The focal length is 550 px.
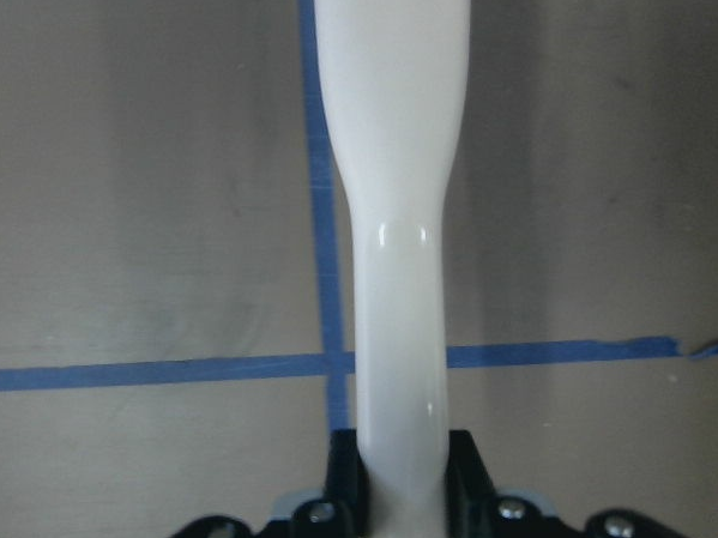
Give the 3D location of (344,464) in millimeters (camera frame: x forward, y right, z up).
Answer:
(138, -4, -48)

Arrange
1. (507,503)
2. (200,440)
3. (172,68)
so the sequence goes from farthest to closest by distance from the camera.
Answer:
(200,440)
(172,68)
(507,503)

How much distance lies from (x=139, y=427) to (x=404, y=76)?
0.195 m

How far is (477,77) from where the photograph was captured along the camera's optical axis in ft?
0.750

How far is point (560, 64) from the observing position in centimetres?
22.8

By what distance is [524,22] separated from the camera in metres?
0.225

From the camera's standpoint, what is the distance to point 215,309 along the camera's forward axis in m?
0.241

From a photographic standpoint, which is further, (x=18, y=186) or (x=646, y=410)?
(x=646, y=410)

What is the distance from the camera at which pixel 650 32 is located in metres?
0.227

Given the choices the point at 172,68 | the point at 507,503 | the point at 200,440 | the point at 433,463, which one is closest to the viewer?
the point at 507,503

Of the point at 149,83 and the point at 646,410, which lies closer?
the point at 149,83

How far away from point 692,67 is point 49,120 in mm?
269

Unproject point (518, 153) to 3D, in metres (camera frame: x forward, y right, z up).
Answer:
(0.234, 0.068, 0.049)

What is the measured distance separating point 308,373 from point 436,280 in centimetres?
11.8

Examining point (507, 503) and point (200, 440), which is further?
point (200, 440)

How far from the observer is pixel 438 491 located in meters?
0.140

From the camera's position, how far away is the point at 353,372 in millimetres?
246

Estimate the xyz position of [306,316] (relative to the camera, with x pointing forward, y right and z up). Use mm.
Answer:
(242, -23, -21)

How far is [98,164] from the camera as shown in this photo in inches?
9.08

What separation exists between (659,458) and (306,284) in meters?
0.182

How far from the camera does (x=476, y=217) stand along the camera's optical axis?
0.237 metres

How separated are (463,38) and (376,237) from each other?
0.058 metres

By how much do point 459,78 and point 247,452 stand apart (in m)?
0.186
